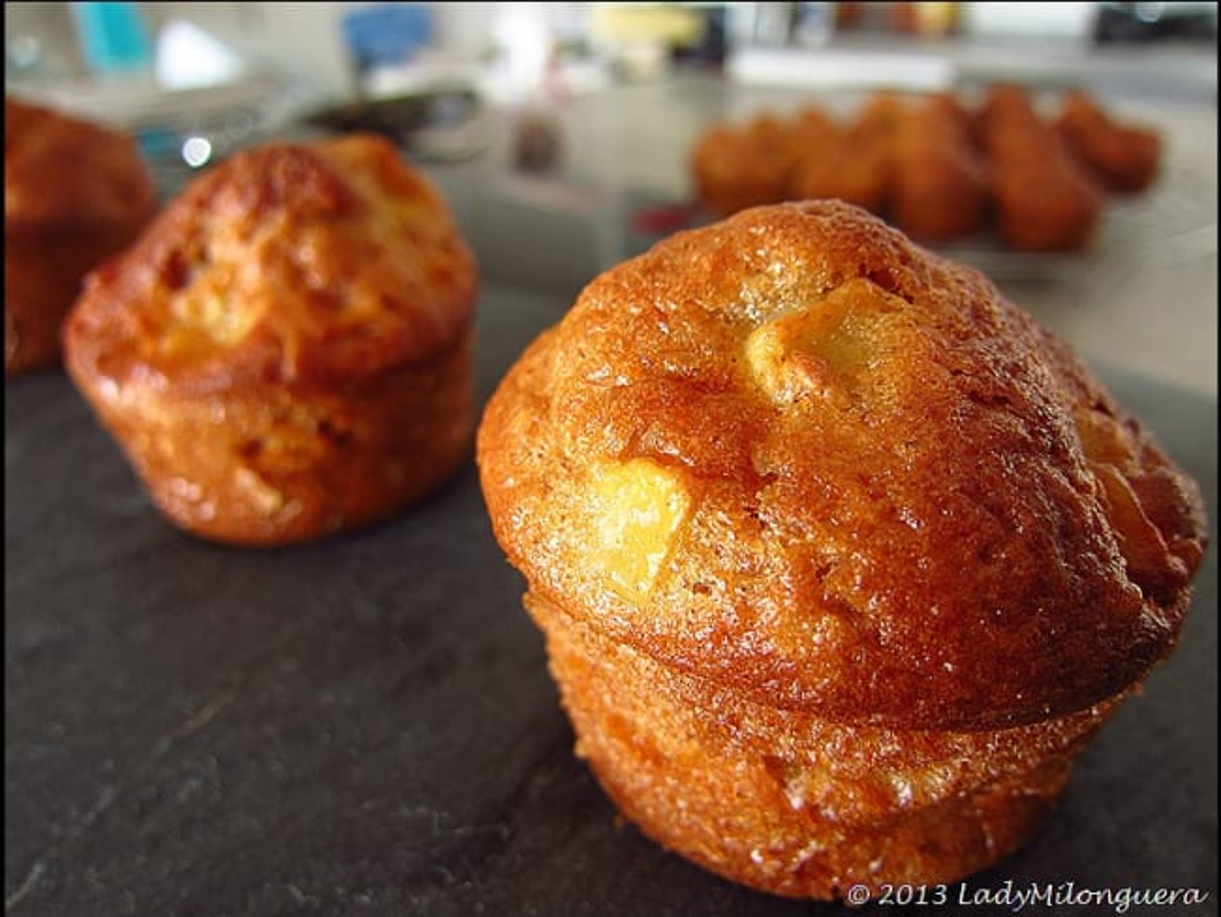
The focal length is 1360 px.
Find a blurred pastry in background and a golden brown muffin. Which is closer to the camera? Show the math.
Blurred pastry in background: pixel (286, 344), depth: about 20.0 cm
Golden brown muffin: pixel (833, 551), depth: about 13.4 cm
Compare the depths: 13.4 < 20.0
Closer: golden brown muffin
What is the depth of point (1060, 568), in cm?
13.4
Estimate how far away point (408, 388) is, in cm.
21.1
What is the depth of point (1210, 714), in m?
0.176
